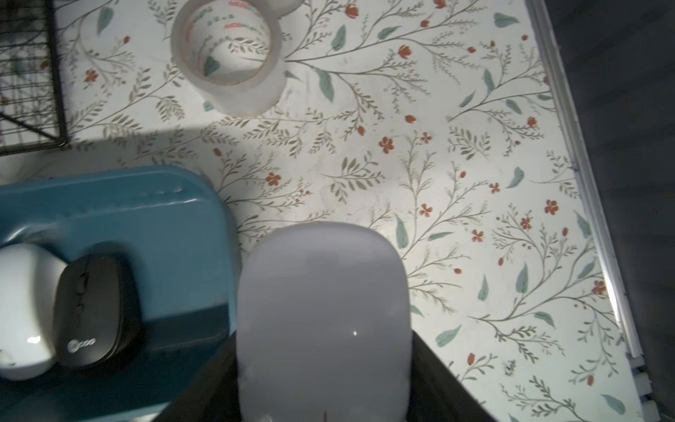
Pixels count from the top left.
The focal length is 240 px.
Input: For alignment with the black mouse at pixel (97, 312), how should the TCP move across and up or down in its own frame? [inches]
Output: Move 7.7 in left and 3.0 in down.
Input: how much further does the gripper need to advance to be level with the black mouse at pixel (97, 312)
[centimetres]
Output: Around 7.7 cm to go.
